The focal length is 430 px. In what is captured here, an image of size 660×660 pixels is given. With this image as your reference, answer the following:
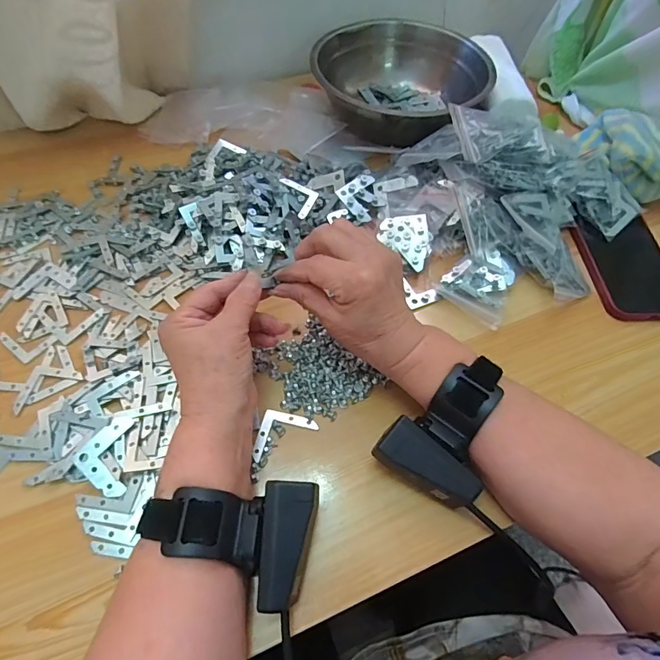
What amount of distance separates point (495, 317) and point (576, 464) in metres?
0.15

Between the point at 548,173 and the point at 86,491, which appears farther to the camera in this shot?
the point at 548,173

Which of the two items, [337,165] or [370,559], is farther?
[337,165]

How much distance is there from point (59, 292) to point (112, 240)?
0.07 metres

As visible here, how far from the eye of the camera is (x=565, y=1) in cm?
51.9

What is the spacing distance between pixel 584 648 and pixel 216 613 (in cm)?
17.5

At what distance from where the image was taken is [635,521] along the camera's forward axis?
242 mm

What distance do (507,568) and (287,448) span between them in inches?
13.55

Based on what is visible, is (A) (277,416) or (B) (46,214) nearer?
(A) (277,416)

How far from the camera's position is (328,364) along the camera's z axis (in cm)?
35.3

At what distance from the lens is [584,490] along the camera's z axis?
0.832 ft

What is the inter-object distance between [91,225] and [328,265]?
29.6 cm

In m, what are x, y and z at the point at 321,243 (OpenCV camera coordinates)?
(-0.006, -0.060, 0.296)

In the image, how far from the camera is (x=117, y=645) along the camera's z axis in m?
0.21

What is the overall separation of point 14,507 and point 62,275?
20.9 centimetres

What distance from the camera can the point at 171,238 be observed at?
1.390 feet

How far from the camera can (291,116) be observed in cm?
54.1

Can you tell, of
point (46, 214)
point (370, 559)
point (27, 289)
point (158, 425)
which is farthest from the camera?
point (46, 214)

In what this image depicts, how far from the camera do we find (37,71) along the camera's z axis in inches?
17.50

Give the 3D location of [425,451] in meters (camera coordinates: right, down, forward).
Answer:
(0.064, 0.082, 0.286)

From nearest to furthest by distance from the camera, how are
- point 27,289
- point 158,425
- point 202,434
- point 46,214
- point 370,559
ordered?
point 202,434, point 370,559, point 158,425, point 27,289, point 46,214

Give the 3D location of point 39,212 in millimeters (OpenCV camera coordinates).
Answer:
(-310, -126, 454)

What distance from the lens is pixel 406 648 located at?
420mm
